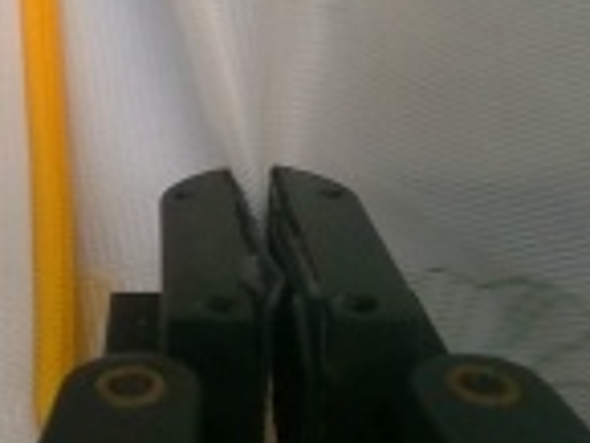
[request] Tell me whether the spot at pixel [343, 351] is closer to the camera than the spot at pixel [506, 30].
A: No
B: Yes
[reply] B: Yes
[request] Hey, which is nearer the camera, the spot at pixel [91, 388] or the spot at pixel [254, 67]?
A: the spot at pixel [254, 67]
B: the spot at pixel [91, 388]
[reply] B: the spot at pixel [91, 388]
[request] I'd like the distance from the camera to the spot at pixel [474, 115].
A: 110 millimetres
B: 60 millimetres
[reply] A: 110 millimetres
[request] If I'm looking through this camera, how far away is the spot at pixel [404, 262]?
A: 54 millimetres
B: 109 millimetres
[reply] B: 109 millimetres
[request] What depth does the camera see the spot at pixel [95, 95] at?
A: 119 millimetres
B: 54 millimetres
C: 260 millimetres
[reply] A: 119 millimetres
